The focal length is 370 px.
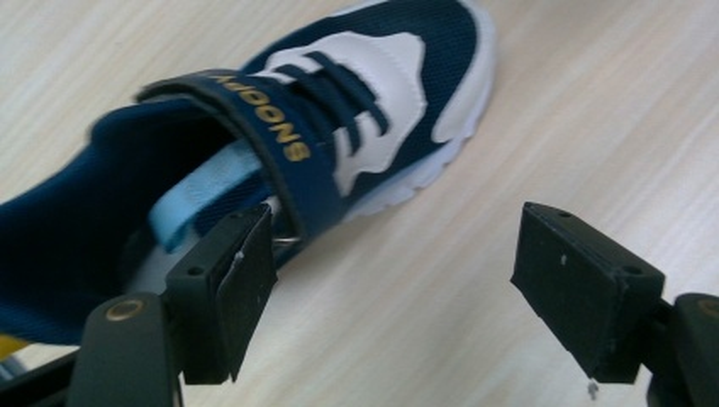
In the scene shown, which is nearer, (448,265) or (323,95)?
(323,95)

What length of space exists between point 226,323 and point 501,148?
168 mm

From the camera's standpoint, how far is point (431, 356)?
18.8 centimetres

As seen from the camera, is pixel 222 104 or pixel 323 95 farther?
pixel 323 95

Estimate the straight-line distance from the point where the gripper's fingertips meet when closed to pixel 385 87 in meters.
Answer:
0.07

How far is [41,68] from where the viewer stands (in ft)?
0.69

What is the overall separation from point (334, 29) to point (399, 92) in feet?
0.14

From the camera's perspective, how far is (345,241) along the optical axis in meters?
0.20

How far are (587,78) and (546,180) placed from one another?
0.192 feet

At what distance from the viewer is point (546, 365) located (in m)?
0.18

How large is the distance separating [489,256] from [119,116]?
0.17m

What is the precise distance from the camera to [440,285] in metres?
0.19

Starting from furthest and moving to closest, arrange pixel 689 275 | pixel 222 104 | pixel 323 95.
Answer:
1. pixel 689 275
2. pixel 323 95
3. pixel 222 104

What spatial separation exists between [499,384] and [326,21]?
19.6 cm

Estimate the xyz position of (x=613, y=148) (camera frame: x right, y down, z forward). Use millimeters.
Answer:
(132, -28, 189)

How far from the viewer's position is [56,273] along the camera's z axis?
13.3cm

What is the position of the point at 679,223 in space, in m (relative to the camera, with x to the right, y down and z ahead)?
(0.162, 0.010, 0.184)

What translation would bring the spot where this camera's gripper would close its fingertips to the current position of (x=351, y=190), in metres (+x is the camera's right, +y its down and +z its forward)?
(-0.013, -0.012, 0.040)

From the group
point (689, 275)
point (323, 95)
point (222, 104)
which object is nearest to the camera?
point (222, 104)

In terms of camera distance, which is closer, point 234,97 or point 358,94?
point 234,97

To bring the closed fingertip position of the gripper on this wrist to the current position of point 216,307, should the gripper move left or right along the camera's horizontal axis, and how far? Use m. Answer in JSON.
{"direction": "left", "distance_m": 0.036}

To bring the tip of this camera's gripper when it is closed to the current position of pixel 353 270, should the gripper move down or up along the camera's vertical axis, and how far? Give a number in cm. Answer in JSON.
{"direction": "down", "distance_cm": 2.9}

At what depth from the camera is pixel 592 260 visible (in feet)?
0.23

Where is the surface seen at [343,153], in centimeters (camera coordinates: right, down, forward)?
(-0.6, -1.9, 14.1)

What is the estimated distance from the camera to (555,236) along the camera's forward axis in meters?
0.08

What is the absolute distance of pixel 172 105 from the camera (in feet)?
0.40

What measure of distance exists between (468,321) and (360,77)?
5.17 inches
